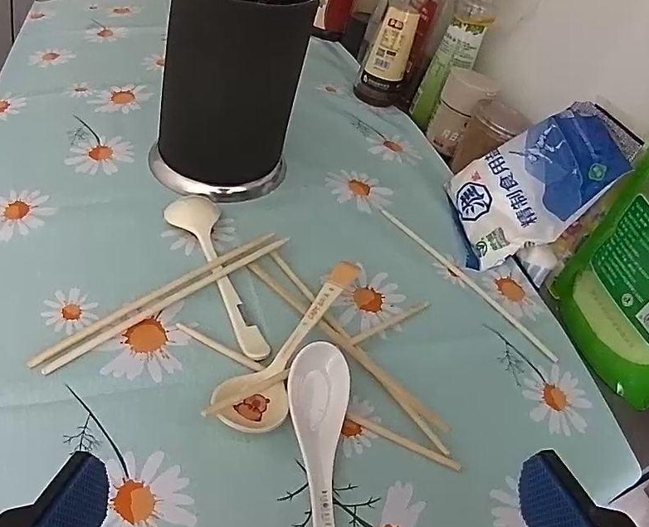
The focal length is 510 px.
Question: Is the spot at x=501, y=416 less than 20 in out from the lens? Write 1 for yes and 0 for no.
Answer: 1

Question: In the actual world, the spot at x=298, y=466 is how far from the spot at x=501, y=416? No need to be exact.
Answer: 6 in.

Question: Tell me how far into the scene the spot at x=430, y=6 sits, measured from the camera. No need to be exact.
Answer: 20 in.

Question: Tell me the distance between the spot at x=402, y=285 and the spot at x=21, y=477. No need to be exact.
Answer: 11 in.

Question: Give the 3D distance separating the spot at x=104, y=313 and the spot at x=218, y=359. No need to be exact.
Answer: 3 in.

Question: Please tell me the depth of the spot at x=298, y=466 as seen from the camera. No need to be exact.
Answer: 10 in.

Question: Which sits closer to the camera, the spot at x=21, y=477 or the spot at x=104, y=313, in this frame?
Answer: The spot at x=21, y=477.

